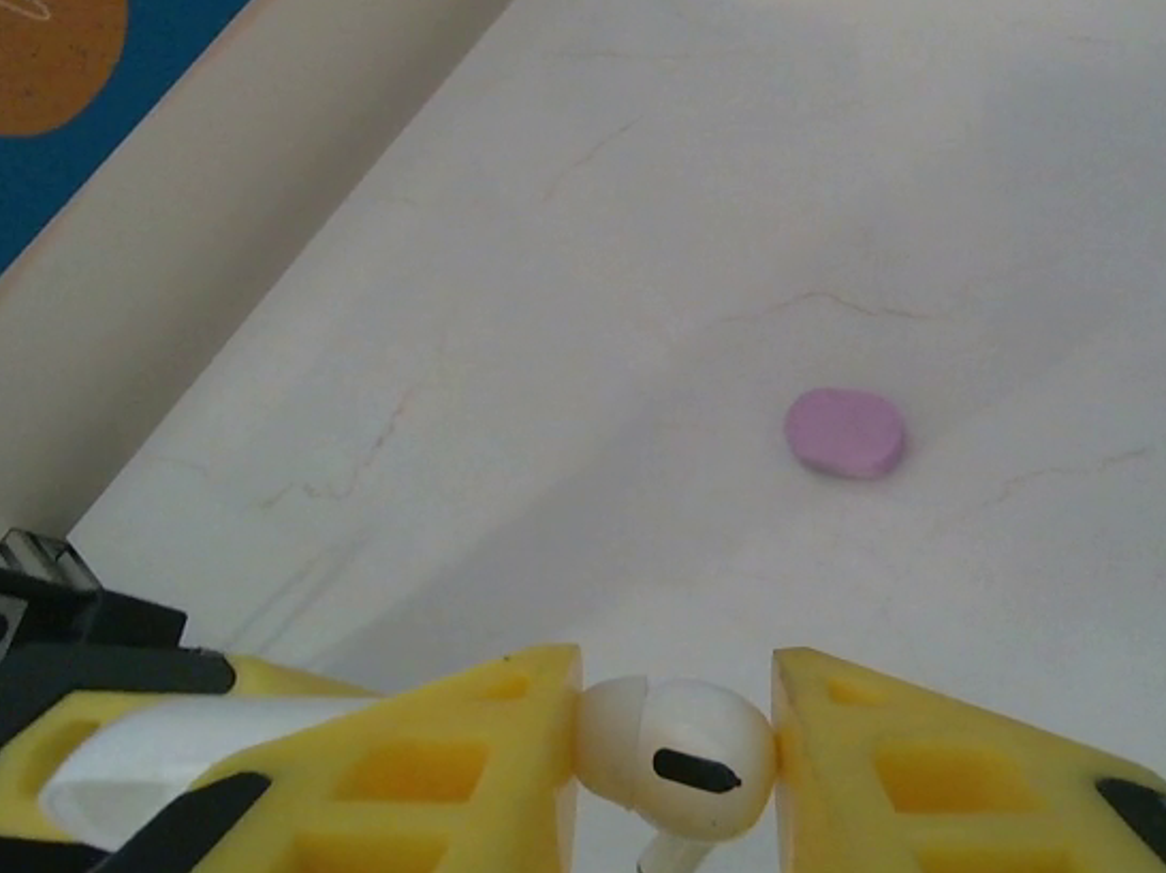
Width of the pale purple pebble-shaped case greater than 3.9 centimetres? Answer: yep
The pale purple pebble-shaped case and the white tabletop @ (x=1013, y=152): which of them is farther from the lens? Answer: the white tabletop
